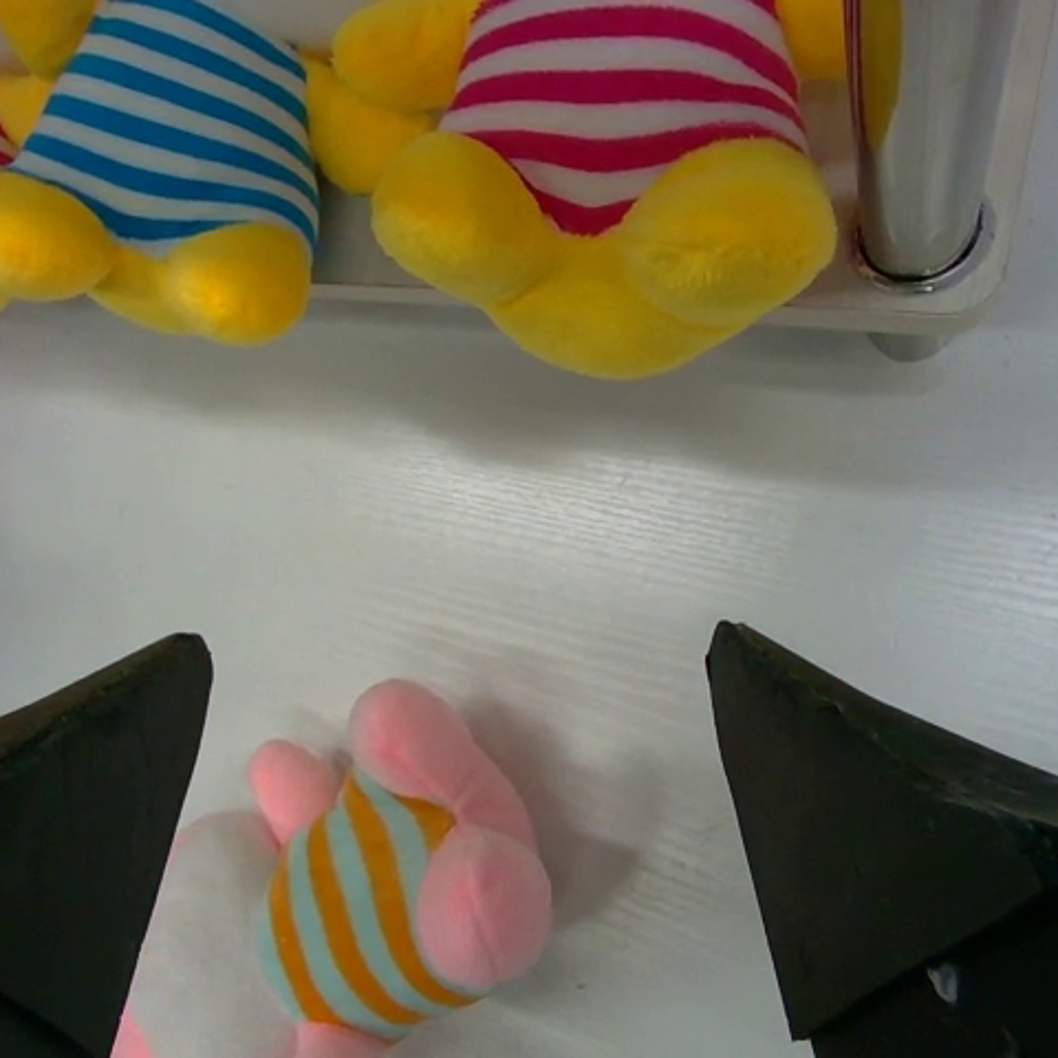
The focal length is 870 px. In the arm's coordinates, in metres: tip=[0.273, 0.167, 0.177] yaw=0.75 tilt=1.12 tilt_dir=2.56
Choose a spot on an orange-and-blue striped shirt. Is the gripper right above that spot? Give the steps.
Orange-and-blue striped shirt: pixel (338, 942)
Where the gripper would land: (682, 672)
Error right in the image ≈ -0.086 m
Error up in the image ≈ -0.077 m
Image right, in the arm's axes = (cos(yaw), sin(yaw)) = (cos(0.75), sin(0.75)) = (0.732, 0.682)
Image up, in the arm's axes = (-sin(yaw), cos(yaw)) = (-0.682, 0.732)
Move = error right × image right + error up × image up = -0.086 × (0.732, 0.682) + (-0.077) × (-0.682, 0.732) = (-0.010, -0.115) m
Goal = tip + move = (0.273, 0.167) + (-0.010, -0.115) = (0.263, 0.052) m
Length of the move = √((-0.010)² + (-0.115)²) = 0.115 m
Lined up (within 0.02 m)? 0.115 ≥ 0.02, so no
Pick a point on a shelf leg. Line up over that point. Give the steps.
Shelf leg: pixel (931, 60)
Where the gripper would land: (682, 672)
Error right in the image ≈ 0.081 m
Error up in the image ≈ 0.083 m
Image right, in the arm's axes = (cos(yaw), sin(yaw)) = (cos(0.75), sin(0.75)) = (0.732, 0.682)
Image up, in the arm's axes = (-sin(yaw), cos(yaw)) = (-0.682, 0.732)
Move = error right × image right + error up × image up = 0.081 × (0.732, 0.682) + 0.083 × (-0.682, 0.732) = (0.003, 0.116) m
Goal = tip + move = (0.273, 0.167) + (0.003, 0.116) = (0.276, 0.283) m
Length of the move = √(0.003² + 0.116²) = 0.116 m
Already lined up (within 0.02 m)? 0.116 ≥ 0.02, so no
